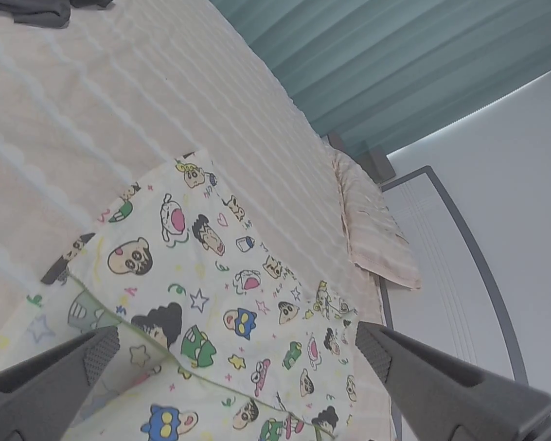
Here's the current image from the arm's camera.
- how far away is pixel (201, 307) from the camera in this shot
a. 37.2 cm b. 26.6 cm c. 52.1 cm
- b
- Could you check which is nearer to the camera, pixel (351, 300) or pixel (400, 53)?
a. pixel (351, 300) b. pixel (400, 53)
- a
- Measured from the camera, is pixel (214, 217) farther than pixel (395, 13)?
a. Yes b. No
- b
- Depth estimate for pixel (187, 16), please.
a. 136.5 cm b. 88.6 cm c. 57.5 cm d. 210.2 cm
- c
- If I'm looking through this camera, how far away is pixel (59, 13)?
a. 19.8 cm b. 14.1 cm c. 38.9 cm d. 27.8 cm
- a
